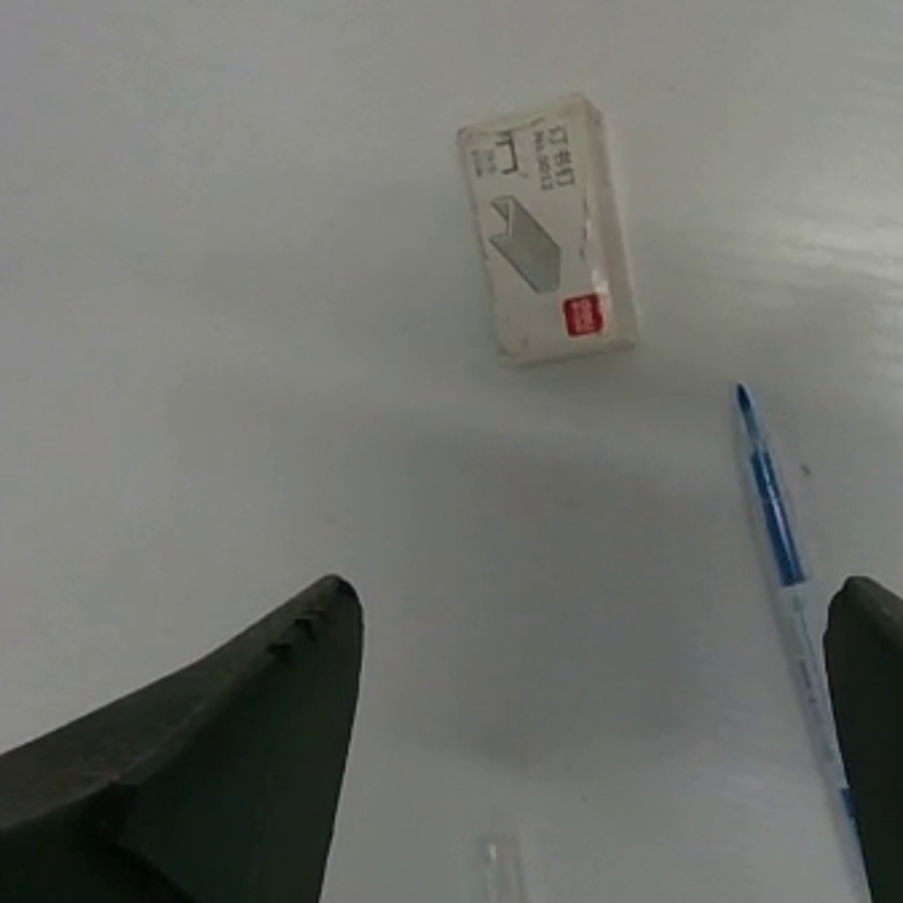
the blue pen @ column 794, row 593 fingertip range: 10.1 centimeters
the white block @ column 545, row 231 offset from gripper (L/R): left 1.0 centimeters
approach-axis distance from the fingertips to the white block @ column 545, row 231: 10.6 centimeters
